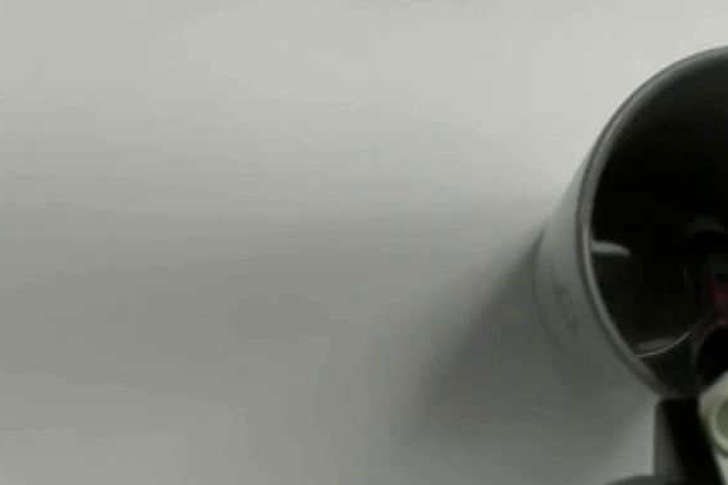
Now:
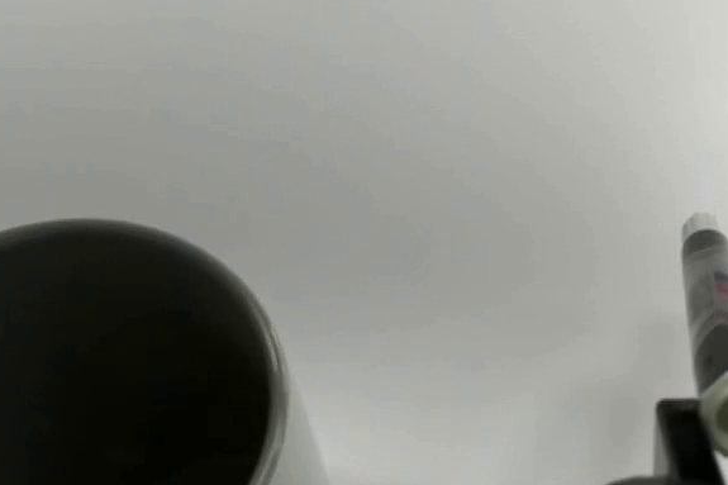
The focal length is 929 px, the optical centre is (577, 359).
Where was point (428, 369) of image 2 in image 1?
out of view
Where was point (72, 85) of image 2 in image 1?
out of view
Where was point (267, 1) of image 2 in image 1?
out of view
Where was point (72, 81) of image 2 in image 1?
out of view
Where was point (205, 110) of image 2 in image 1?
out of view
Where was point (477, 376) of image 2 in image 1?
out of view
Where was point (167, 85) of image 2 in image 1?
out of view
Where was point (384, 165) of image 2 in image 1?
out of view
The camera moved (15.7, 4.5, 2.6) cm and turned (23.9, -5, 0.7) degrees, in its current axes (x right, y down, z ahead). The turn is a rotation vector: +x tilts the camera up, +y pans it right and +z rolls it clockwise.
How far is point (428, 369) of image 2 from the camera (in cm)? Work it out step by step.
In image 1: out of view, so can't triangulate
Depth ≈ 31.8 cm
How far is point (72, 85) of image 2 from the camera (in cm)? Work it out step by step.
In image 1: out of view, so can't triangulate
Depth ≈ 34.9 cm
